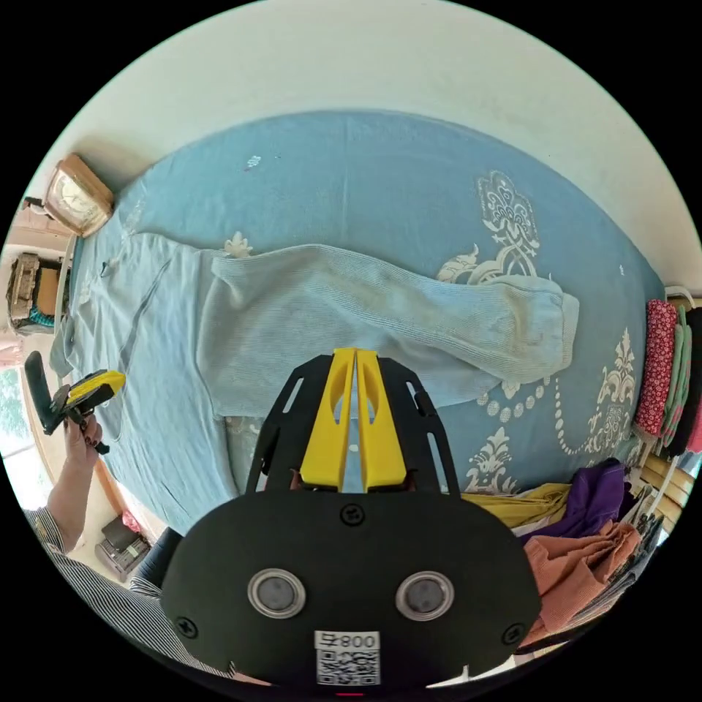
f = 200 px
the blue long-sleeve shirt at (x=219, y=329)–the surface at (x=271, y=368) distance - 8.7 cm
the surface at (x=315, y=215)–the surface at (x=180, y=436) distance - 39.5 cm
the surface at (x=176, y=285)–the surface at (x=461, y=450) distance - 46.4 cm
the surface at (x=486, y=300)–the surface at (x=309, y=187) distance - 25.9 cm
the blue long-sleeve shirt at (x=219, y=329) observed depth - 22.5 cm
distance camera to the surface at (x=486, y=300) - 20.5 cm
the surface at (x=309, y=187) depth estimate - 20.4 cm
